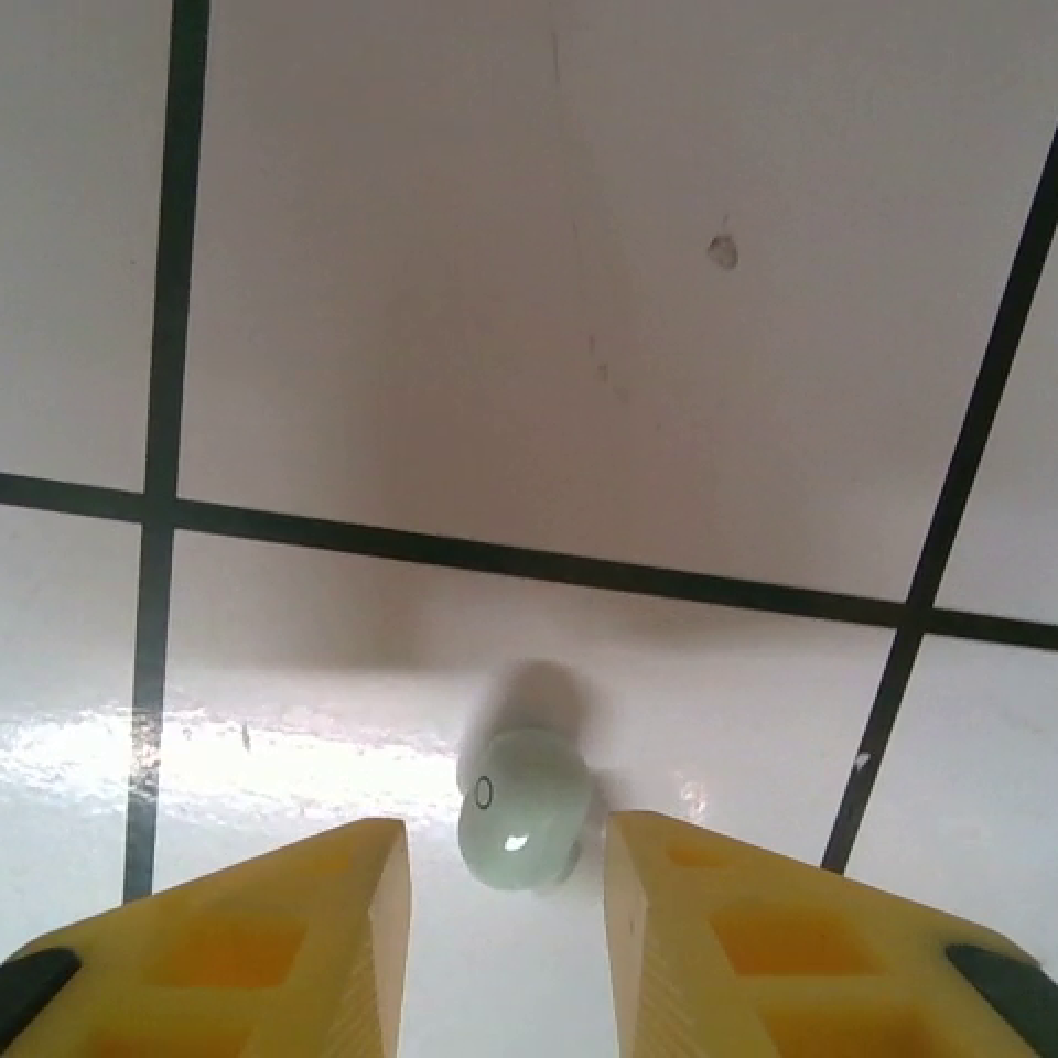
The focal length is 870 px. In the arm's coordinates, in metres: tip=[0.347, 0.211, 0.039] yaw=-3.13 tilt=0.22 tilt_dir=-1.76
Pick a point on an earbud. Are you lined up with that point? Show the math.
Earbud: at (523, 810)
Going straight down, the gripper lands at: (501, 791)
Error right in the image ≈ 0.003 m
Error up in the image ≈ -0.002 m
Image right, in the arm's axes = (cos(yaw), sin(yaw)) = (cos(-3.13), sin(-3.13)) = (-1.000, -0.012)
Image up, in the arm's axes = (-sin(yaw), cos(yaw)) = (0.012, -1.000)
Move = error right · image right + error up · image up = 0.003 · (-1.000, -0.012) + (-0.002) · (0.012, -1.000) = (-0.003, 0.002) m
Target = tip + move = (0.347, 0.211) + (-0.003, 0.002) = (0.344, 0.213) m
Distance to move = √((-0.003)² + 0.002²) = 0.004 m
Lined up (within 0.02 m)? 0.004 < 0.02, so yes
